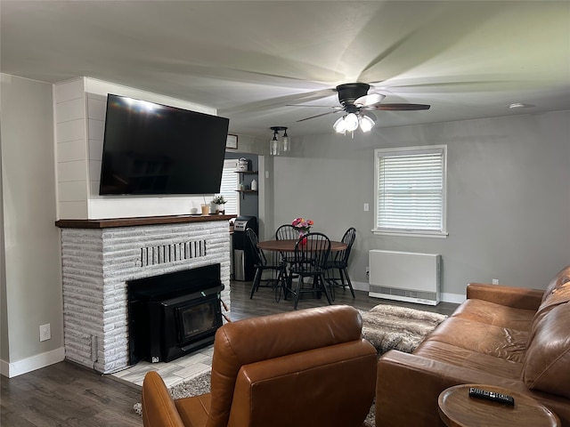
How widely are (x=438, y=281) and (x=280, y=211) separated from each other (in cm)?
271

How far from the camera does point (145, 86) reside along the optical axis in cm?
348

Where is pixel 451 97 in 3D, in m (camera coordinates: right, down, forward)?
(1.59, -1.11, 3.95)

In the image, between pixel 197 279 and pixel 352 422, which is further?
pixel 197 279

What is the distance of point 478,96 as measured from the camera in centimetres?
391

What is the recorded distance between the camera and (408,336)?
3154 millimetres

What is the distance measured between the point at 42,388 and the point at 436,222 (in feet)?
15.2

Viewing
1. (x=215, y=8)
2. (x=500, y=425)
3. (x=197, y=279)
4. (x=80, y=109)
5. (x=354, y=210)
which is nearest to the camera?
(x=500, y=425)

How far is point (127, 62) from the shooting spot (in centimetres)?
286

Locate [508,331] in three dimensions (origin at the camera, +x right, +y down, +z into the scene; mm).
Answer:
(1561, 822, 2879)

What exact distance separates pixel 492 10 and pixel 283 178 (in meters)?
4.81

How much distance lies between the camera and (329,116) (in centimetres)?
489

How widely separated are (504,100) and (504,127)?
991 millimetres

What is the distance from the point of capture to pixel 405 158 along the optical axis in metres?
5.66

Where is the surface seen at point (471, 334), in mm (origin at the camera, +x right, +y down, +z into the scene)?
(1252, 816, 2771)

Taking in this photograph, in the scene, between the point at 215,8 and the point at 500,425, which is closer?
the point at 500,425

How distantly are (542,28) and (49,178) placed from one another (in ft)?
12.0

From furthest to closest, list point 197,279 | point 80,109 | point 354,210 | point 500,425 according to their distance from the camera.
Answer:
1. point 354,210
2. point 197,279
3. point 80,109
4. point 500,425

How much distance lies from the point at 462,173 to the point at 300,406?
4.59 metres

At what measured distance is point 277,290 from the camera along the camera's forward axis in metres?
5.96

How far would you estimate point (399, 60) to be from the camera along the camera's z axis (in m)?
2.83

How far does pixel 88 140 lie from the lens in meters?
3.29

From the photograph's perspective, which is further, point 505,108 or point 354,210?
point 354,210
